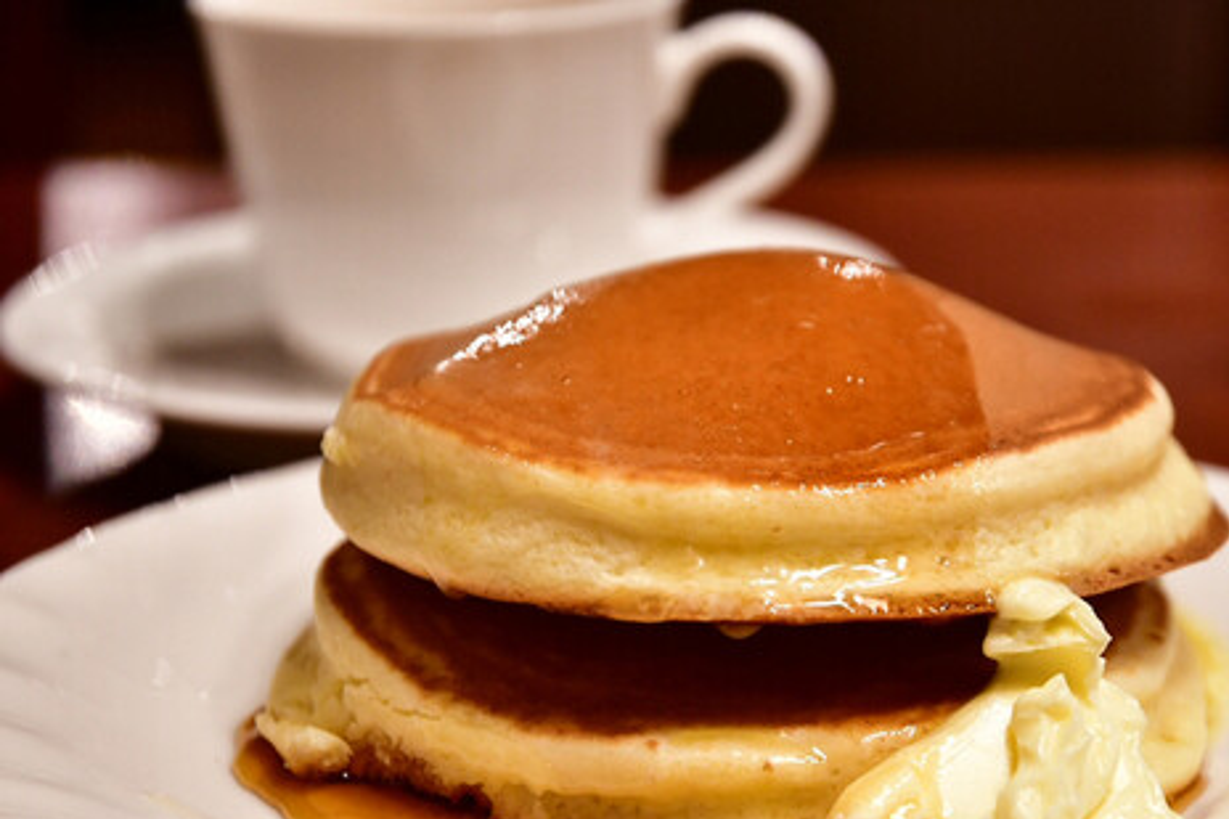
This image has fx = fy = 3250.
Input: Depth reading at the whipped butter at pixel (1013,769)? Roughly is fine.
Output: 409mm
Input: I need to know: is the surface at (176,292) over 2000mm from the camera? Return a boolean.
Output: False
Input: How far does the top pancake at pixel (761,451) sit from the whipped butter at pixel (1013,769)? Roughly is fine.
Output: 54mm
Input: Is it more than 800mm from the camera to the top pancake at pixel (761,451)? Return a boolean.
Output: False
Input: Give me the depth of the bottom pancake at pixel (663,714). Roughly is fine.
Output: 419mm
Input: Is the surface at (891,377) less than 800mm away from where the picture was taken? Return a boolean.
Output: True
